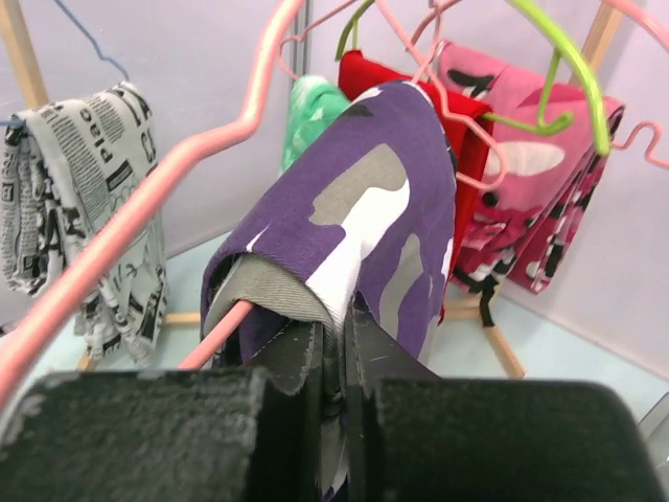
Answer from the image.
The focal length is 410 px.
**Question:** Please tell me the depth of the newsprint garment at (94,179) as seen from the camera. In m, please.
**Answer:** ~0.396 meters

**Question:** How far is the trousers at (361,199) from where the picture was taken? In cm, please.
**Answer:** ~14.5 centimeters

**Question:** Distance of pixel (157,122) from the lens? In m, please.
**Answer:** ~0.692 meters

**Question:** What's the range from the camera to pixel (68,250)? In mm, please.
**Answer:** ~402 millimeters

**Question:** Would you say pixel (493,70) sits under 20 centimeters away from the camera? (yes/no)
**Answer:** No

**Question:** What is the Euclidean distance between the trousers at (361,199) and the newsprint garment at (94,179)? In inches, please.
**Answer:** ~14.0 inches

